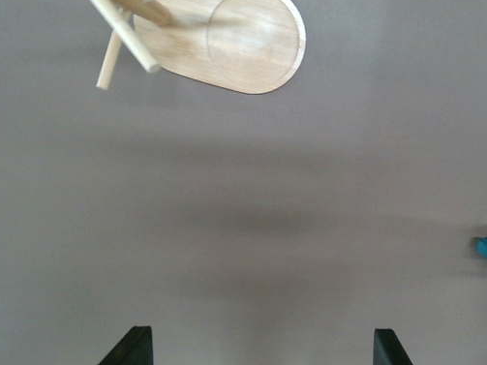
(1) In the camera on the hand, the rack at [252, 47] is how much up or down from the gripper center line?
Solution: 8.7 inches up
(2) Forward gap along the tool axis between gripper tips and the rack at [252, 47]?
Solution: approximately 13.6 inches
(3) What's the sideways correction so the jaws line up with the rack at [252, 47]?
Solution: 1.5 inches left
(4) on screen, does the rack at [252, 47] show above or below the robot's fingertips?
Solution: above
